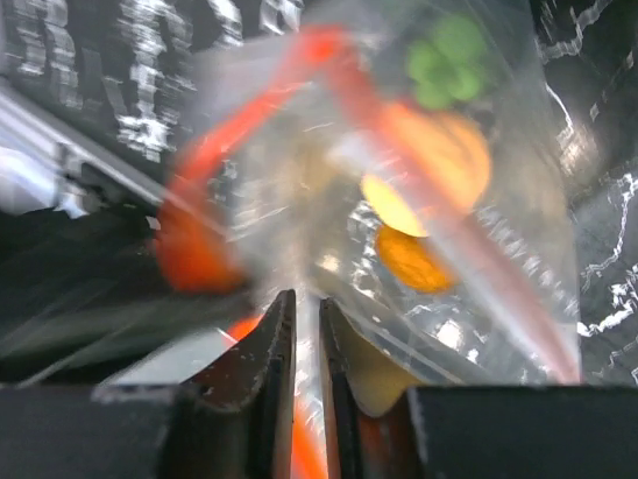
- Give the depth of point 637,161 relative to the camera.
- 10.3 inches.
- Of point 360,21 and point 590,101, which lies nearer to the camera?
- Point 590,101.
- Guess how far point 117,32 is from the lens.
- 16.5 inches.
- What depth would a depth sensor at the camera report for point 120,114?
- 18.4 inches.
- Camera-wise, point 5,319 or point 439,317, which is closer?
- Point 5,319.
